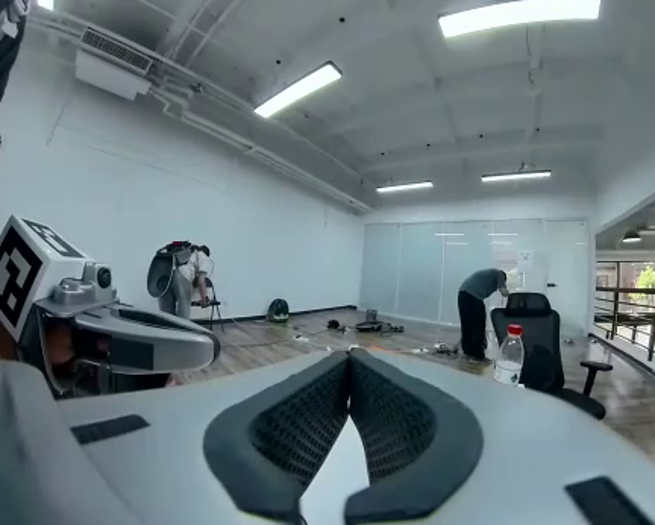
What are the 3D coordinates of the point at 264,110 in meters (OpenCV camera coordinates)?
(-0.836, -1.904, 2.499)

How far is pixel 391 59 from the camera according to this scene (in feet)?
7.688

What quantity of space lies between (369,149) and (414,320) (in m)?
4.264

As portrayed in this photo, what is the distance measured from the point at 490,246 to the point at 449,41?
13.494ft

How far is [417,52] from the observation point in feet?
6.976

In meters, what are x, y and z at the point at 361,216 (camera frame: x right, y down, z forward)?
(1.014, -1.384, 6.693)

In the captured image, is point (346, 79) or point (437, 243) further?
point (437, 243)

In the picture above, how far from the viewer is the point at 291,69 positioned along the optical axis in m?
2.707

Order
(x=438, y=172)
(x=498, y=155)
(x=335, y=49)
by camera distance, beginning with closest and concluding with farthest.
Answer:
(x=335, y=49), (x=498, y=155), (x=438, y=172)

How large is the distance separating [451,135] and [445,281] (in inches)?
128.15

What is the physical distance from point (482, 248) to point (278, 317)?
15.168 ft

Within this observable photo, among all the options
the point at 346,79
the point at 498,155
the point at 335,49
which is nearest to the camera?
the point at 335,49

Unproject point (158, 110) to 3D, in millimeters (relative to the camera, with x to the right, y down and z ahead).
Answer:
(-2611, -2191, 2599)

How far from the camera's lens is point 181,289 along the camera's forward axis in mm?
2641

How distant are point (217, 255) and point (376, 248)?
407.9 cm

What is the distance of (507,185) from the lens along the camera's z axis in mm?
4157

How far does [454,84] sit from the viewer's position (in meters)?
2.520

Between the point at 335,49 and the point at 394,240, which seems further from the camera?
the point at 394,240

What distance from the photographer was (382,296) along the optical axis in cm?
594.0

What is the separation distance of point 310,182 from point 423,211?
2974mm

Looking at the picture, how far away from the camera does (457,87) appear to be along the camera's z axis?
8.366ft

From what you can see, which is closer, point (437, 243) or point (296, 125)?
point (296, 125)

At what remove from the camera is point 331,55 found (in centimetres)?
240.1
